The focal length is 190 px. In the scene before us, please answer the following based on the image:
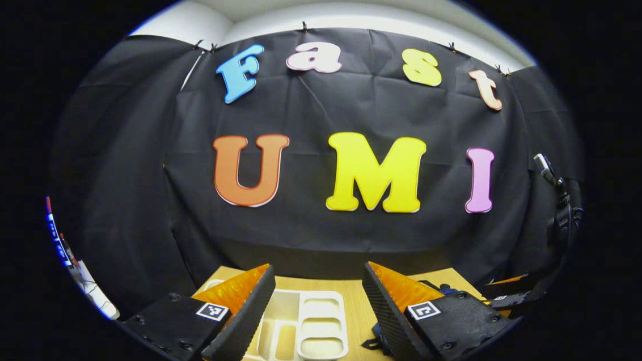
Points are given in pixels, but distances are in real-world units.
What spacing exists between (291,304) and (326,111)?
634 millimetres

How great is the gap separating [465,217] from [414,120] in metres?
0.465

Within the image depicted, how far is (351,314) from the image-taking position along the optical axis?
1.293 feet

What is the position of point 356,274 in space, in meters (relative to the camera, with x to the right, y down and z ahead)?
(0.138, 0.409, 0.600)

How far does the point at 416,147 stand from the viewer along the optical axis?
1.748 feet

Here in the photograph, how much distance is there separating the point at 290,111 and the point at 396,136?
36.6 centimetres

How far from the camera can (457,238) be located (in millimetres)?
544

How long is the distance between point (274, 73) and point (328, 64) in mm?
207

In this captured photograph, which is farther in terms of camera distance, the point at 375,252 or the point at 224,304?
the point at 375,252

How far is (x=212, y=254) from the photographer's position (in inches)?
24.04

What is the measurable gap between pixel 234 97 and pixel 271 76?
167 millimetres

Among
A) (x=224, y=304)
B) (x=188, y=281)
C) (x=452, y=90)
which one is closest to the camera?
(x=224, y=304)

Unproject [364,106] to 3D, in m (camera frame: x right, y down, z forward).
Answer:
(0.143, -0.282, 0.545)

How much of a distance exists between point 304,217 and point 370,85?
57.2cm

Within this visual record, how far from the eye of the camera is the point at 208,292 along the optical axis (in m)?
0.074

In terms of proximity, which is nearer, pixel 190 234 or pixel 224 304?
pixel 224 304

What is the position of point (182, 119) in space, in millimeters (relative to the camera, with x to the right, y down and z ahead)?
(-577, -301, 545)

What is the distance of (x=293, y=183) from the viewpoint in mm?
575

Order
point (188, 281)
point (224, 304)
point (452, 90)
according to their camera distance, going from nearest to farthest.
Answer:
point (224, 304) → point (452, 90) → point (188, 281)

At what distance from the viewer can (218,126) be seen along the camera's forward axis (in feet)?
1.853

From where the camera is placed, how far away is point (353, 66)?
0.549 metres

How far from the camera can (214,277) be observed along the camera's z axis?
49.9 centimetres

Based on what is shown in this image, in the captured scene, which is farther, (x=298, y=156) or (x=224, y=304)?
(x=298, y=156)
